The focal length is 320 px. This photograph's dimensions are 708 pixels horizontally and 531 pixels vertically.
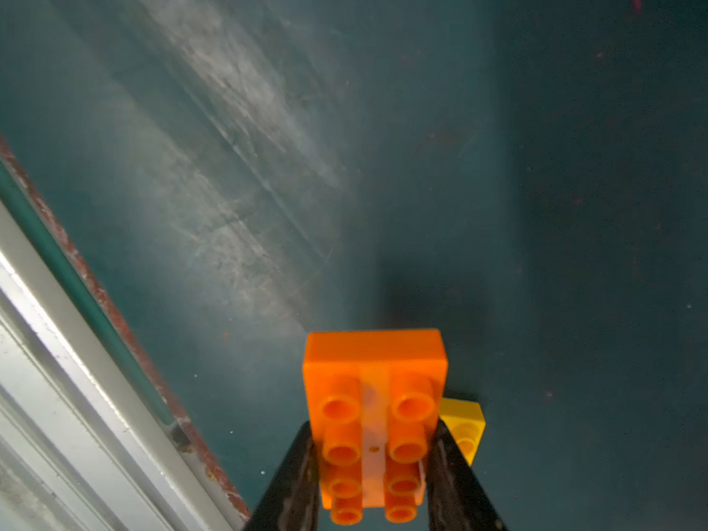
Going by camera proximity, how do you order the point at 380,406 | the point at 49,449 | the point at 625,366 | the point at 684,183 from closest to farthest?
the point at 380,406 → the point at 684,183 → the point at 625,366 → the point at 49,449

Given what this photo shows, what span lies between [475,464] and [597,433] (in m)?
0.05

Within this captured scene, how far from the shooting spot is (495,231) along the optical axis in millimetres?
107

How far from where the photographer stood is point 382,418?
7.9 centimetres

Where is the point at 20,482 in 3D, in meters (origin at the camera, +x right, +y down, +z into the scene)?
(-0.154, 0.093, 0.152)

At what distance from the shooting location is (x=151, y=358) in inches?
5.14

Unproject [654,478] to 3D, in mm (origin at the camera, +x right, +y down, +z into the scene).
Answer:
(139, 91, 146)

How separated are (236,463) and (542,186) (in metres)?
0.16

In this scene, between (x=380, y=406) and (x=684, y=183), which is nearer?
(x=380, y=406)

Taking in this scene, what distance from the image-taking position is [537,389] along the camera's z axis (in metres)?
0.13

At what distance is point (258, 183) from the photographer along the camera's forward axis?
0.341ft

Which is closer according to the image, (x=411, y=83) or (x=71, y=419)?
(x=411, y=83)

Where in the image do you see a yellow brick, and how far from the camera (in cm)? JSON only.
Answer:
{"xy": [464, 426], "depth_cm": 12.7}

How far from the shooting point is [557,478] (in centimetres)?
14.8

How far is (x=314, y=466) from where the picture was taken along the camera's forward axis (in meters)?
0.08

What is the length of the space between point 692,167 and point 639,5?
0.162 feet

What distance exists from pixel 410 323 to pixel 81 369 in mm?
133

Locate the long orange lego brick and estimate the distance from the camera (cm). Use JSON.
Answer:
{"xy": [375, 413], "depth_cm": 7.8}

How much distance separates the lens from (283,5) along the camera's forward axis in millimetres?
87
